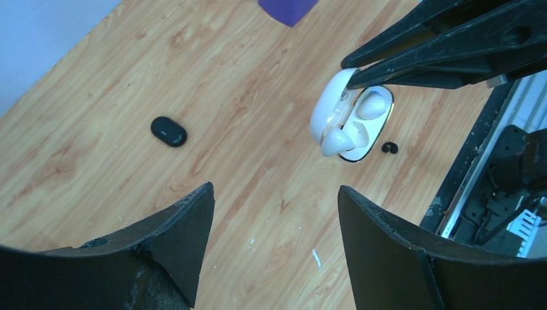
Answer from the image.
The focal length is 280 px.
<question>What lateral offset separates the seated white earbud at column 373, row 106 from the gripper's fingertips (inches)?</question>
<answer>right: 2.3 in</answer>
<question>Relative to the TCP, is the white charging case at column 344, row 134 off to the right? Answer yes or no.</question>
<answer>yes</answer>
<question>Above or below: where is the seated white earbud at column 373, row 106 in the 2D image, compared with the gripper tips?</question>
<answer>above</answer>
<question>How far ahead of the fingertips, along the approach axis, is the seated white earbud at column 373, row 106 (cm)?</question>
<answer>roughly 5.1 cm</answer>
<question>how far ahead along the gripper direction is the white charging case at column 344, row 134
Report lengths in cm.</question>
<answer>roughly 3.2 cm</answer>
